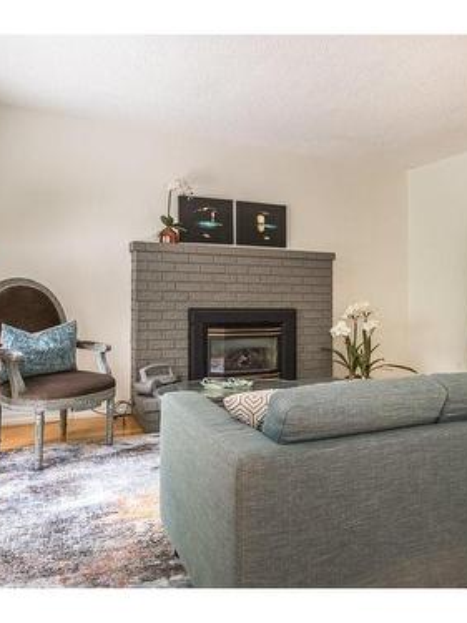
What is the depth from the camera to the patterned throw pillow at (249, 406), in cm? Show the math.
Edges: (222, 402), (269, 402)
Real span parallel to the image plane ≈ 14.3 cm
Span in the image = 269 - 222 = 47 px
Focal length ≈ 480 px
Distance from the camera = focal length · real span / span in the image = 480 · 14.3 / 47 = 146.0 cm
